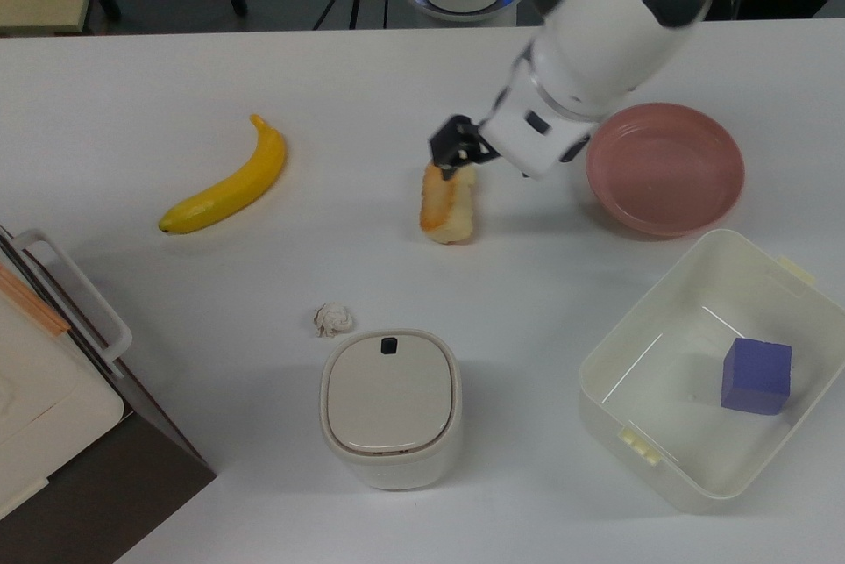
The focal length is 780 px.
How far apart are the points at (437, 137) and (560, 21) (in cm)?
20.6
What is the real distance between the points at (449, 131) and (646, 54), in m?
0.229
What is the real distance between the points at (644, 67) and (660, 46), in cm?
2.5
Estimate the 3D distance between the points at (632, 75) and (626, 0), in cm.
6.6
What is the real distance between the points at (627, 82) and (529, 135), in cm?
8.6
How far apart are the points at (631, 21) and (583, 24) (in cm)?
3.9
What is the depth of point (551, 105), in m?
0.613
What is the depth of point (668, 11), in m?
0.509
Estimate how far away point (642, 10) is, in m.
0.505
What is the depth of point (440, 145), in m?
0.739
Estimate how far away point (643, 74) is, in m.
0.565
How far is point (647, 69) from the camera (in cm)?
56.0
